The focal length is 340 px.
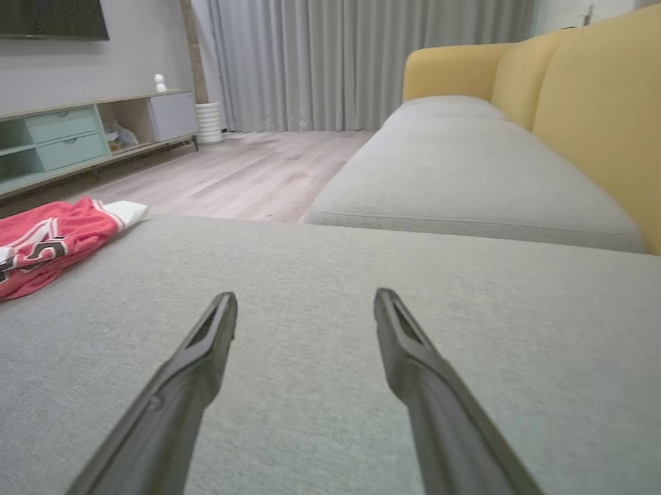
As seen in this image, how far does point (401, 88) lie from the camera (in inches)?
136.08

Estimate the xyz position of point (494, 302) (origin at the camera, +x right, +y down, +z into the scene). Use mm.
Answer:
(133, 45, 287)

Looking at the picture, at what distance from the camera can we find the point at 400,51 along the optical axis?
10.931ft

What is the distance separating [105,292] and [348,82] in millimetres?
3654

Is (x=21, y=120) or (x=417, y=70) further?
(x=417, y=70)

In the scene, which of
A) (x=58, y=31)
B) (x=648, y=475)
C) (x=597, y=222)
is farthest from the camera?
(x=58, y=31)

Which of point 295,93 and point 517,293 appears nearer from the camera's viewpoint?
point 517,293

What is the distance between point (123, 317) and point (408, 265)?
270 mm

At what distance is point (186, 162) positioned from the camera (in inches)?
104.02

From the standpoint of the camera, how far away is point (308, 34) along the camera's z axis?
135.34 inches

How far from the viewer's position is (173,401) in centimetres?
6.6

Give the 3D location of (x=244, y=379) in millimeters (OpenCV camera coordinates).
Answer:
(-57, 88, 217)

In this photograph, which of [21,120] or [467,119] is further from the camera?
[21,120]

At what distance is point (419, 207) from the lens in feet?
2.011

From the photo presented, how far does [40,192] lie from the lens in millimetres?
2070

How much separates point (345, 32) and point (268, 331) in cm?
374.4

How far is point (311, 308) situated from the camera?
280mm

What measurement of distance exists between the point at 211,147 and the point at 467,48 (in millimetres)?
2206

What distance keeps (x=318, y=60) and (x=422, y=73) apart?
4.369 feet

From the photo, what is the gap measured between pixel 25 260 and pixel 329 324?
0.319 metres

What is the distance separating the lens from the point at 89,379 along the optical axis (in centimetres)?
22.2

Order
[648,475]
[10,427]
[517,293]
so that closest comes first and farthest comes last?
1. [648,475]
2. [10,427]
3. [517,293]

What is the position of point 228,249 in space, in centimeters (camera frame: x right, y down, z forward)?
(-12.0, 0.2, 39.5)
